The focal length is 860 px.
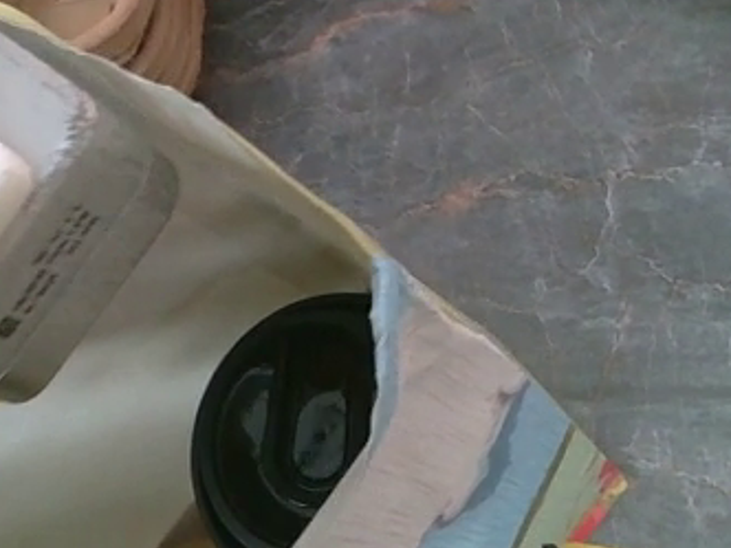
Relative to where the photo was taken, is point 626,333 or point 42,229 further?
point 626,333

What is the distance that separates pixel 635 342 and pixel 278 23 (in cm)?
23.4

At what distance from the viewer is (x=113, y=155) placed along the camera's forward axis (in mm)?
113

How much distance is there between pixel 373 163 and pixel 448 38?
0.225 ft

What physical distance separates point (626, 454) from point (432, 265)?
107mm

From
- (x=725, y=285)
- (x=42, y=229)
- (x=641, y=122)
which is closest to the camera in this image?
(x=42, y=229)

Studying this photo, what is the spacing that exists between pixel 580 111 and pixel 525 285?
0.079 metres

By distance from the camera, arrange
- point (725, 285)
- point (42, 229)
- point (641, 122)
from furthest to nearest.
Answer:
point (641, 122), point (725, 285), point (42, 229)

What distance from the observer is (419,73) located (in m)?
0.406

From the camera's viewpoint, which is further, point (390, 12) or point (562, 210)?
point (390, 12)

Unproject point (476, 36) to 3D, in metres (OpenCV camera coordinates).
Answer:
(0.050, -0.109, 0.401)

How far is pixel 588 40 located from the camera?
0.384 meters

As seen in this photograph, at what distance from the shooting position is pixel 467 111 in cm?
39.2

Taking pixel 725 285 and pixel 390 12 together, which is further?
pixel 390 12

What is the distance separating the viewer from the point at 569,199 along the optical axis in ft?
1.204

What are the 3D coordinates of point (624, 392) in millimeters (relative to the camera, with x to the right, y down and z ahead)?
(96, 45, 339)

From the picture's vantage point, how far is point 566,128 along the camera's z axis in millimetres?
376

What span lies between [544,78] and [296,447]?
0.219m

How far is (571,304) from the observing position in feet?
1.163

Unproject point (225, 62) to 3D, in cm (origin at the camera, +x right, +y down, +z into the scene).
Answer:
(-7.3, -11.0, 44.3)

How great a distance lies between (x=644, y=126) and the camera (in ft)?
1.201

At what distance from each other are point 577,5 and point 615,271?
0.404 feet

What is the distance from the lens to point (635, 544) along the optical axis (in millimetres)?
324
